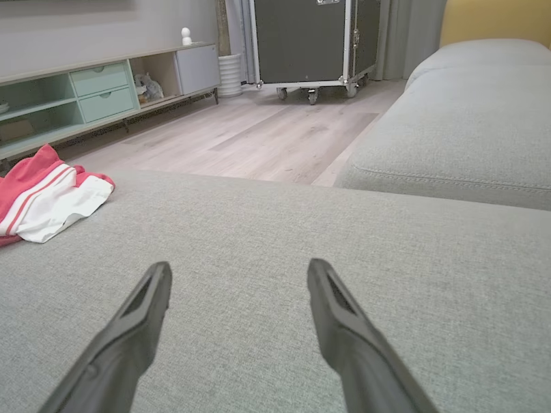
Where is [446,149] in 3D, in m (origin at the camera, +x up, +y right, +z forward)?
(0.088, 0.270, 0.583)

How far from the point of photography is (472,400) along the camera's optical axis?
0.167 metres

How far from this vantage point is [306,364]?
0.188 m

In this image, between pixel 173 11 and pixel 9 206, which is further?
pixel 173 11

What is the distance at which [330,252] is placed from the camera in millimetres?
283

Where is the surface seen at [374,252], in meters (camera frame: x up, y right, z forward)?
(-0.038, 0.079, 0.280)

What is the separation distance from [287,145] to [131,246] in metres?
1.594

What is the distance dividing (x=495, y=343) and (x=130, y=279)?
0.847 ft

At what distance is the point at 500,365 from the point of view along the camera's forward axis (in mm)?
183

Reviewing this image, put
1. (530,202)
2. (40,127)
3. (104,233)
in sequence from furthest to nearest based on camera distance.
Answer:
(40,127) → (530,202) → (104,233)

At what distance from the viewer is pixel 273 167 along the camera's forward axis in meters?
1.583

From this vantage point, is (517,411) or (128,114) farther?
(128,114)

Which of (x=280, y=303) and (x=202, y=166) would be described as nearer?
(x=280, y=303)

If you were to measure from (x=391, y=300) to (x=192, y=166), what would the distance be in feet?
5.110

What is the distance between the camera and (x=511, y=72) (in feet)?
3.578

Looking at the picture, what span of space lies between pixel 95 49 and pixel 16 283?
2.547 m

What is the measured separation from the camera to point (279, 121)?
7.544ft

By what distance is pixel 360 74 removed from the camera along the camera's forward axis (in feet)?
9.146

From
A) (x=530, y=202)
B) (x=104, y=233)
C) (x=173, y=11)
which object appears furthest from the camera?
(x=173, y=11)

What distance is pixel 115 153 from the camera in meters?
2.012

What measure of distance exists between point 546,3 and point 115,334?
2.831 meters

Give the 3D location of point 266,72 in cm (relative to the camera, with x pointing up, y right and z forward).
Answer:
(102.4, -7.8, 271.3)

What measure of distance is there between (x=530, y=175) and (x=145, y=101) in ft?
8.315
